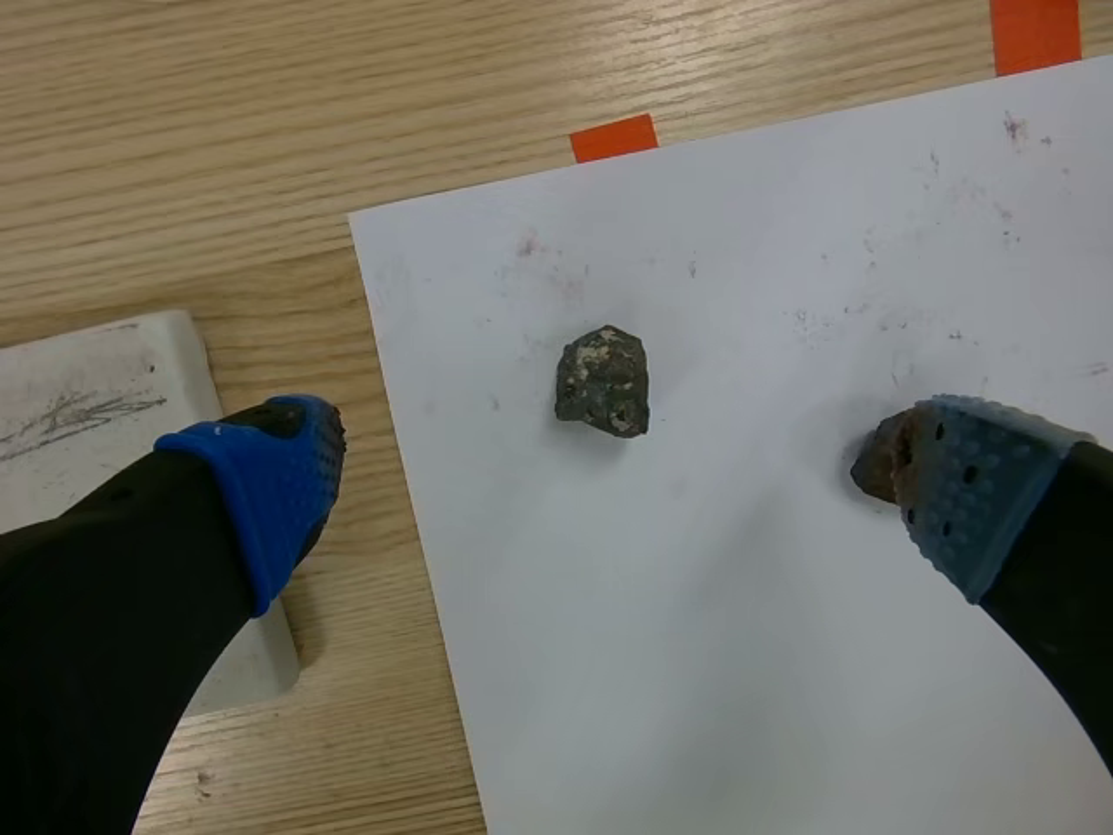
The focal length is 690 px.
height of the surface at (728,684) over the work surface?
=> Its height is 0.0 centimeters.
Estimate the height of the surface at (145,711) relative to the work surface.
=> It's 10.6 centimeters up.
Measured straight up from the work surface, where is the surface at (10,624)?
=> Its height is 12.0 centimeters.
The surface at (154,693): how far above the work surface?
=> It's 10.5 centimeters up.
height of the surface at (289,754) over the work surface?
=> Its height is 0.0 centimeters.
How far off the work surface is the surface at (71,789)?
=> It's 11.6 centimeters up.
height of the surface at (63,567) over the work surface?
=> Its height is 11.4 centimeters.
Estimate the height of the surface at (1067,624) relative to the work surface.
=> Its height is 9.7 centimeters.
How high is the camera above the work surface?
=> The camera is at 17.2 centimeters.
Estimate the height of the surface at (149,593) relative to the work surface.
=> It's 10.5 centimeters up.
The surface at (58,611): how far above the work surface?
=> It's 11.5 centimeters up.
